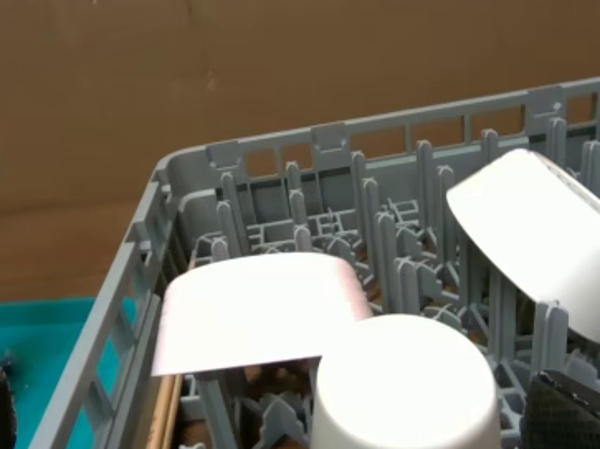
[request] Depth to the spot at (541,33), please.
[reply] ~53.8 cm
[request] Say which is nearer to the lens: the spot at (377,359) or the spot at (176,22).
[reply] The spot at (377,359)
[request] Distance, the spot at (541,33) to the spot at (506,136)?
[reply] ~14.2 cm
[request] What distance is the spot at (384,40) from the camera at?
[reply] ~54.6 cm
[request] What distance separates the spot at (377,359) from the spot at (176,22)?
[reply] ~47.0 cm
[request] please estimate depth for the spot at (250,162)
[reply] ~48.7 cm
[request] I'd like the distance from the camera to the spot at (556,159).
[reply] ~47.6 cm
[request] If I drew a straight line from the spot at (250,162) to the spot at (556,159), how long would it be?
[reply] ~26.8 cm
